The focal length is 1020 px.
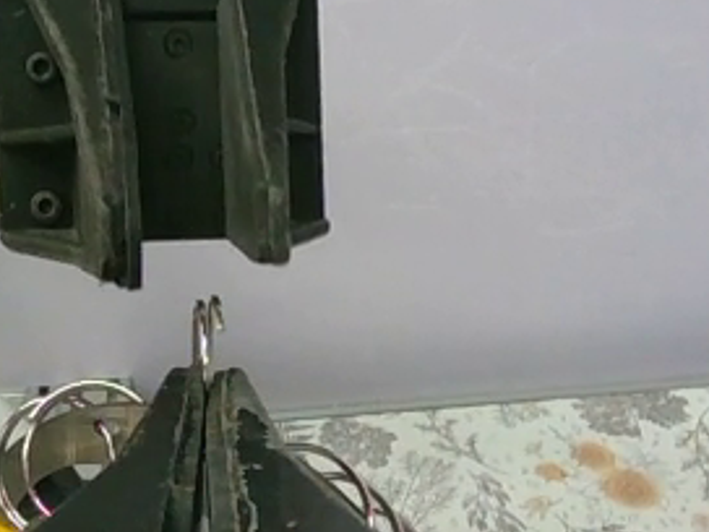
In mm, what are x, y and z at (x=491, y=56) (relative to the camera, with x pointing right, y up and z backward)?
(99, 156, -779)

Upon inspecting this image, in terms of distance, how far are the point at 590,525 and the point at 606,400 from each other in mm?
150

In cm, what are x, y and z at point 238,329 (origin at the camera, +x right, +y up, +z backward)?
(-9.9, -5.4, -85.9)

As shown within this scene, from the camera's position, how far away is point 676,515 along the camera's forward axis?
2.400ft

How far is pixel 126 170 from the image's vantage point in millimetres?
165

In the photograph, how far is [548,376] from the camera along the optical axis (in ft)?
3.039

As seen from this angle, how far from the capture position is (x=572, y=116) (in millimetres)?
812

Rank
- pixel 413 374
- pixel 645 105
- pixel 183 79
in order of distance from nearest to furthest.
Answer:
pixel 183 79 → pixel 645 105 → pixel 413 374

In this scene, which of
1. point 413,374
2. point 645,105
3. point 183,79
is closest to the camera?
point 183,79

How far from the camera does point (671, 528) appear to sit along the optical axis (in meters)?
0.721

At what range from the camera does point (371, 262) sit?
84.6cm

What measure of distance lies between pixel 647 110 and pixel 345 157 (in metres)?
0.235

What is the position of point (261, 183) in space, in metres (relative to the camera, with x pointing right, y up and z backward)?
(-0.015, 0.013, -0.167)

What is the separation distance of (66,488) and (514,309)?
47.0 cm

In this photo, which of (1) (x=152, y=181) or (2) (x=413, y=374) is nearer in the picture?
(1) (x=152, y=181)

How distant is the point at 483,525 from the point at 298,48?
0.546 meters

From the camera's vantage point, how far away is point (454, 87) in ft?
2.578

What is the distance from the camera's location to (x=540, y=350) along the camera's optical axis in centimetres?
91.3

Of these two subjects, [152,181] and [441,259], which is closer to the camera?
[152,181]

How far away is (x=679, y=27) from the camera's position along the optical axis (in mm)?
791

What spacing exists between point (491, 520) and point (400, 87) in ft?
1.051

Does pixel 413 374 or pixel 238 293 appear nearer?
pixel 238 293

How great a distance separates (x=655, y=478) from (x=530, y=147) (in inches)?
10.34
